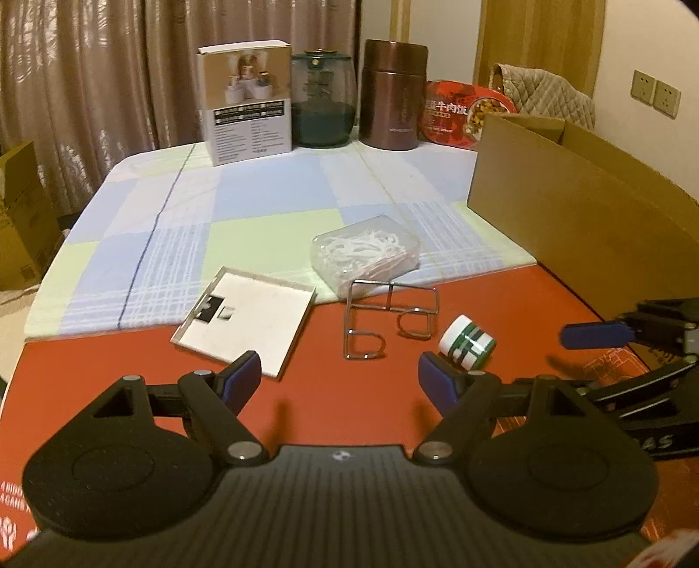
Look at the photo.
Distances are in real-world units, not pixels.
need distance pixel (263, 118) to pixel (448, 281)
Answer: 0.36 meters.
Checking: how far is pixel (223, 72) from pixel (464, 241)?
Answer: 0.39 meters.
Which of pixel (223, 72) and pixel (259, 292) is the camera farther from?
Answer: Pixel (223, 72).
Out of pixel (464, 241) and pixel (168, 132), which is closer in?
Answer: Pixel (464, 241).
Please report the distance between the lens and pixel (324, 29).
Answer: 1.11 meters.
